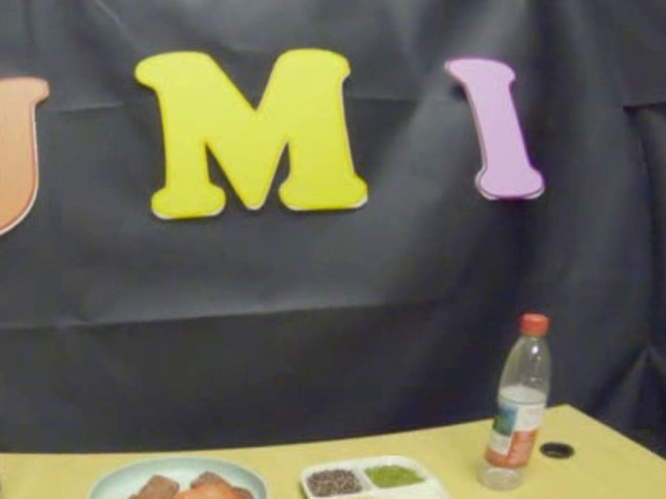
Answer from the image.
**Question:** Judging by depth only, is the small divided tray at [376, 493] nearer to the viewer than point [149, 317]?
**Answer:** yes

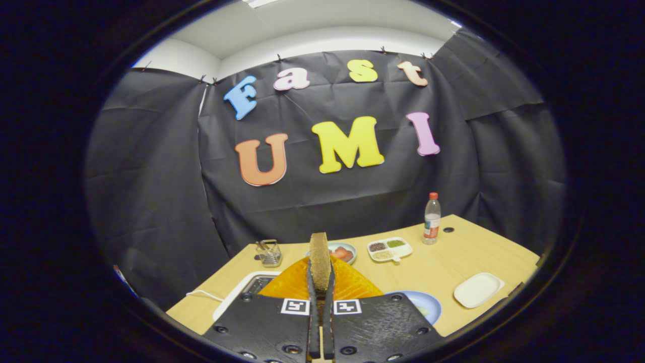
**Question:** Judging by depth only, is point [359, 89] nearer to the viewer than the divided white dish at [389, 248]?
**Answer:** no

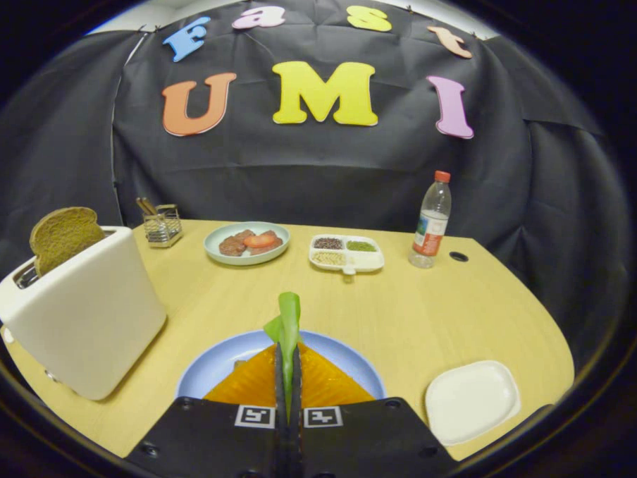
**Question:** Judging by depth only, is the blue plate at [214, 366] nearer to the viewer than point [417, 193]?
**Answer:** yes

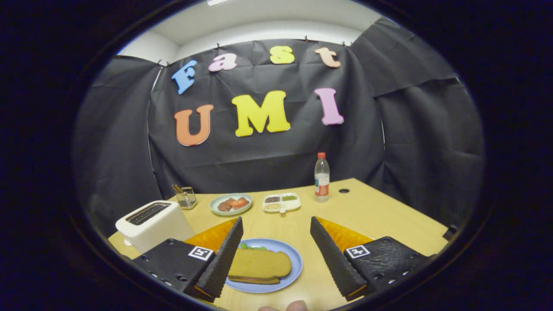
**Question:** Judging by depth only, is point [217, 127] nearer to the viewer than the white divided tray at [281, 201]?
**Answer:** no

